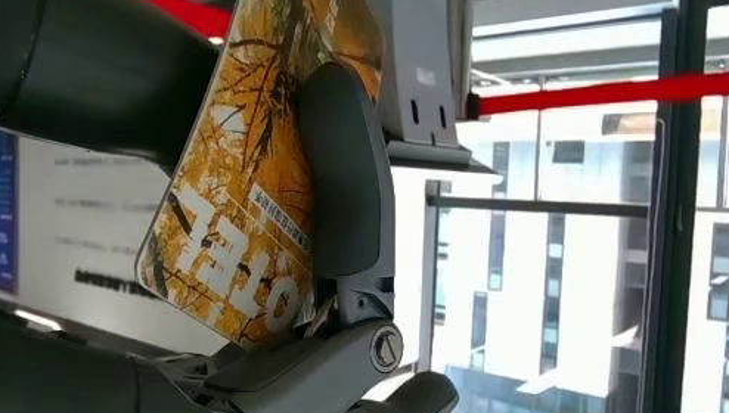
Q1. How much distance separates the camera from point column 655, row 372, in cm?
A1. About 289.6 cm from the camera.

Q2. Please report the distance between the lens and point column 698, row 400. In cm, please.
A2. 287.4 cm or so.

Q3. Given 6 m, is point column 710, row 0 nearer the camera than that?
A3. Yes

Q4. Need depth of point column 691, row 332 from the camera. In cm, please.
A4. I'd estimate 289.6 cm.

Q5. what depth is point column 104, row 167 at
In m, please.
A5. It's 4.178 m away.

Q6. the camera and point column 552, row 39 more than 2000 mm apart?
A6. Yes

